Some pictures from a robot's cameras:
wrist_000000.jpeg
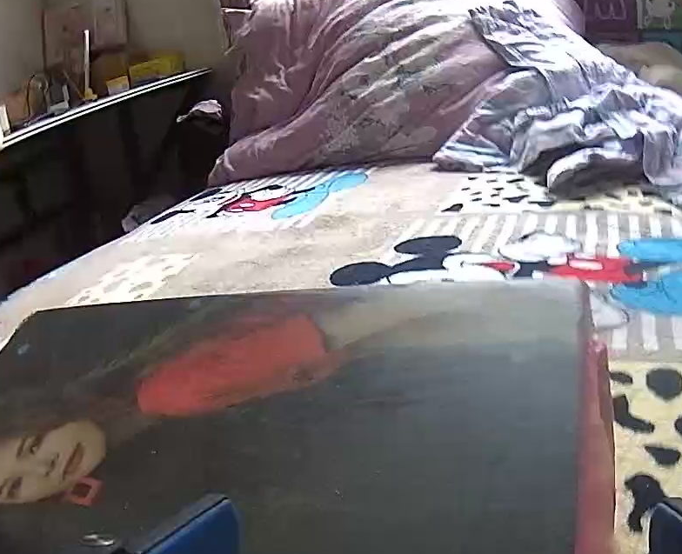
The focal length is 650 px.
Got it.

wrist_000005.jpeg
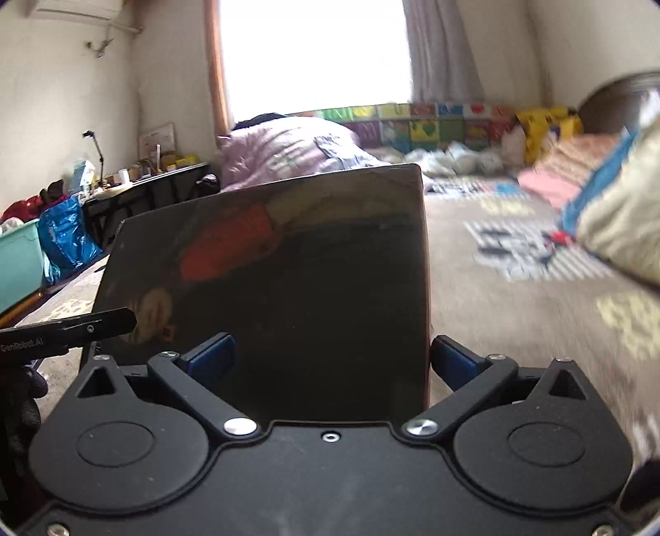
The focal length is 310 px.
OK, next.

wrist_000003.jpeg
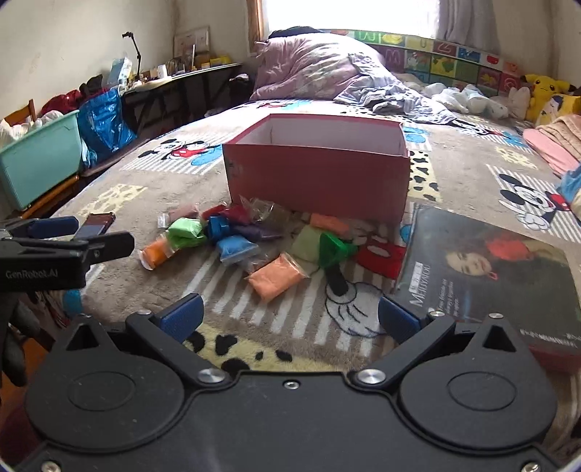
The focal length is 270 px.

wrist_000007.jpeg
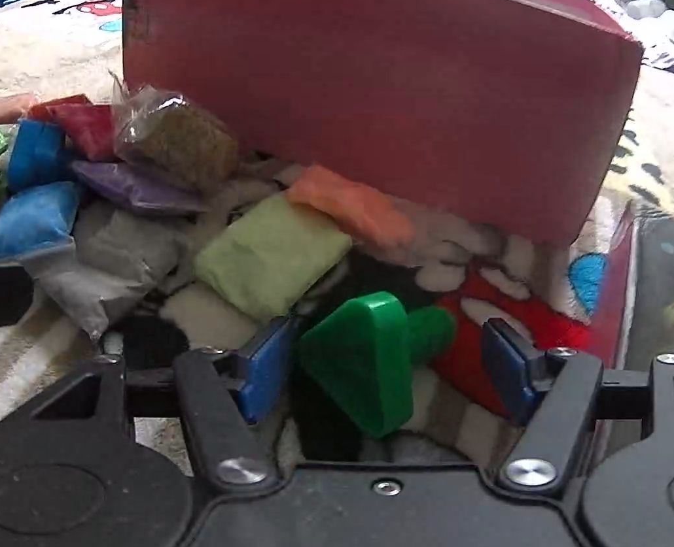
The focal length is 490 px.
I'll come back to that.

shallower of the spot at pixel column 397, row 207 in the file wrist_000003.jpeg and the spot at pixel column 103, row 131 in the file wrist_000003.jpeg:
the spot at pixel column 397, row 207 in the file wrist_000003.jpeg
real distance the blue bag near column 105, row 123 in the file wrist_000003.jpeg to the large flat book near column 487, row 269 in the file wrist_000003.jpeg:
60.1 inches
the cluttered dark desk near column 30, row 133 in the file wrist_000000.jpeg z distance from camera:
51.5 inches
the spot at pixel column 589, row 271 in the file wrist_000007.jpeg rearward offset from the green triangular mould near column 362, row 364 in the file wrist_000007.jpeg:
3.5 inches
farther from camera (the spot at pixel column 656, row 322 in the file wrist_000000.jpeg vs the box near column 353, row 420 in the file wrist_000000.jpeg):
the spot at pixel column 656, row 322 in the file wrist_000000.jpeg
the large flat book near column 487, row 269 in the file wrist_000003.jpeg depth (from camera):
10.2 inches
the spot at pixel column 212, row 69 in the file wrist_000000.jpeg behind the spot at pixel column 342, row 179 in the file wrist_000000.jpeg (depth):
32.0 inches
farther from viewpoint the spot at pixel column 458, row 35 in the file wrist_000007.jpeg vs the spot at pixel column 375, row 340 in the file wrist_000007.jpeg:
the spot at pixel column 458, row 35 in the file wrist_000007.jpeg
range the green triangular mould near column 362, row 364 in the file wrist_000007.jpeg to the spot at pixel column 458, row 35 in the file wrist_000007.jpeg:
5.4 inches
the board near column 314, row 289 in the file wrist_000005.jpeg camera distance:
5.9 inches
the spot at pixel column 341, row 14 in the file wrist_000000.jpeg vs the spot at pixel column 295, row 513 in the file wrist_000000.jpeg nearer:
the spot at pixel column 295, row 513 in the file wrist_000000.jpeg
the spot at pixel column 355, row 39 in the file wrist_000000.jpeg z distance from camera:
44.9 inches
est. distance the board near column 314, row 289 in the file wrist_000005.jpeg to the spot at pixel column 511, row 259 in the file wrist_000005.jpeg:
18.0 inches
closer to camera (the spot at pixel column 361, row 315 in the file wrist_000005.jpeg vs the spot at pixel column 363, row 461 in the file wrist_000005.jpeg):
the spot at pixel column 363, row 461 in the file wrist_000005.jpeg
